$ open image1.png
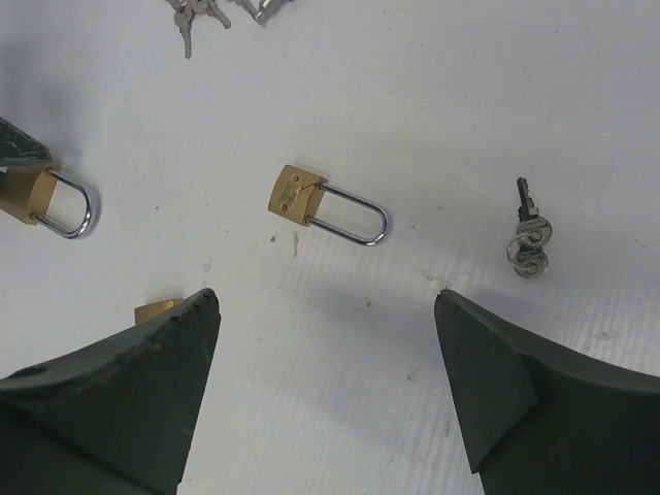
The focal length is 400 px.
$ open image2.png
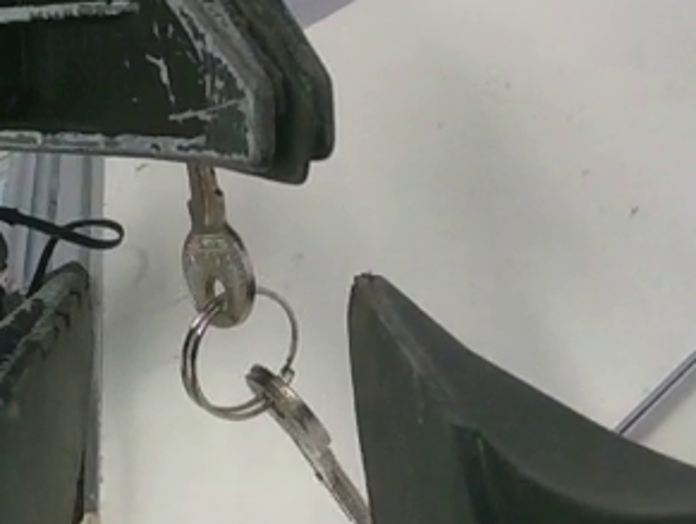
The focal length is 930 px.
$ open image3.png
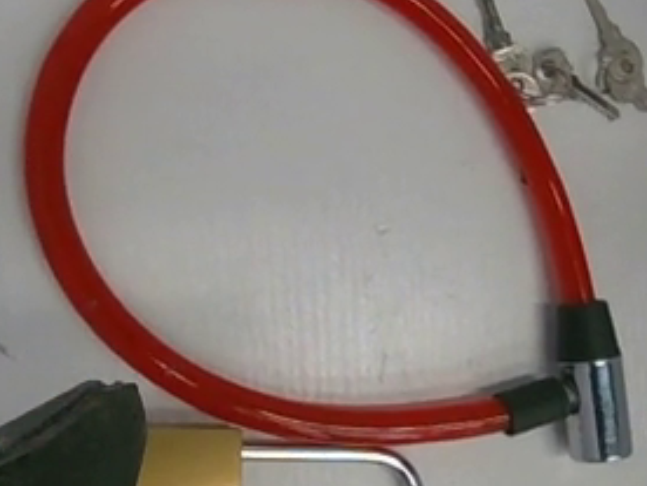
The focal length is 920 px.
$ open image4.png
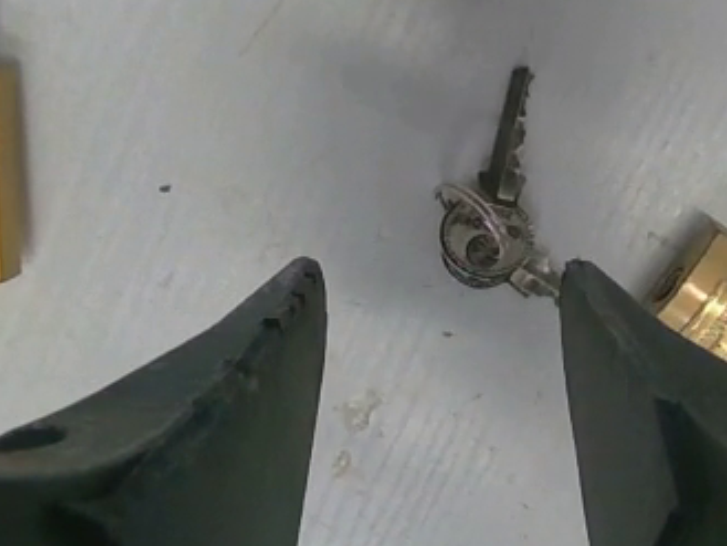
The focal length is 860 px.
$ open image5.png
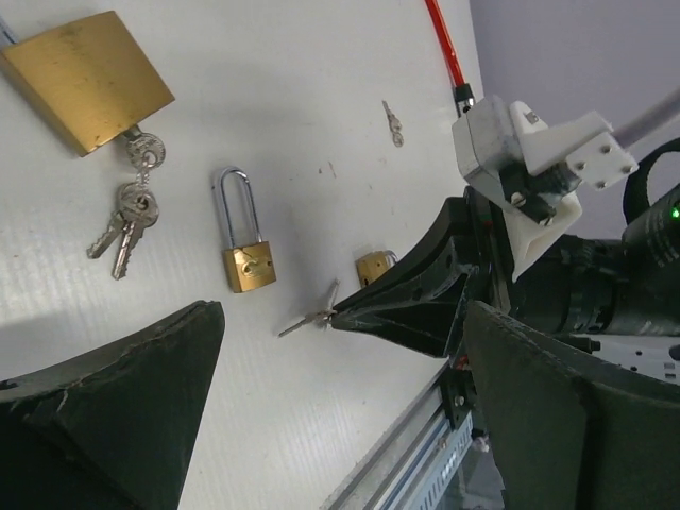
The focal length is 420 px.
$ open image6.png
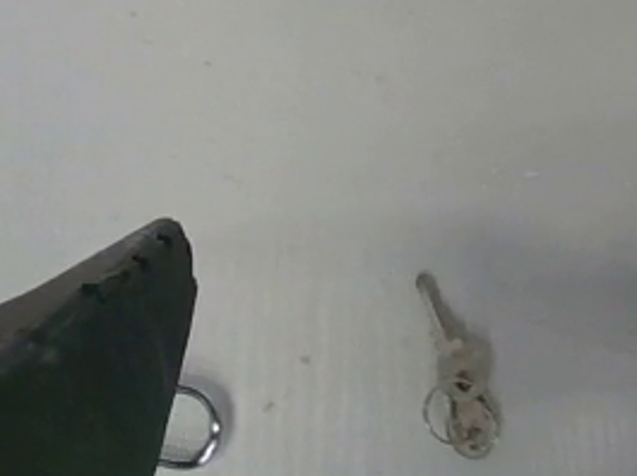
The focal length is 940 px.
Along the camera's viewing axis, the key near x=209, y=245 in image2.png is 14.8cm out.
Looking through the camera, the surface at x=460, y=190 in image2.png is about 46.5cm away.
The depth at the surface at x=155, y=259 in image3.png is 31.6cm.
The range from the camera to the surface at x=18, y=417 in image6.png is 9.7cm.
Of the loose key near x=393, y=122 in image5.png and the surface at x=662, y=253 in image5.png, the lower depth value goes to the surface at x=662, y=253 in image5.png.
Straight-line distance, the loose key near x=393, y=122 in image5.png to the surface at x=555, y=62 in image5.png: 42.7cm.
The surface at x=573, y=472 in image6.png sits 23.1cm from the camera.
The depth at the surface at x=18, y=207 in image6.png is 31.1cm.
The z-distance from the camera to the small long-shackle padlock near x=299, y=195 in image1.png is 22.8cm.
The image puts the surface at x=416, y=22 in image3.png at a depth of 34.2cm.
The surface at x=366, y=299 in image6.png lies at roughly 25.8cm from the camera.
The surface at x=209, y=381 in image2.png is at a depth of 45.2cm.
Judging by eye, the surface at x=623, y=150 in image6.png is 23.0cm from the camera.
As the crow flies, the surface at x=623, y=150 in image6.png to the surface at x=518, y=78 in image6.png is 3.5cm.
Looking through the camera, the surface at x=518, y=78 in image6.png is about 24.3cm away.
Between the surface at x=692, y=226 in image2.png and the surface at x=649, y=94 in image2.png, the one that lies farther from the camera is the surface at x=649, y=94 in image2.png.
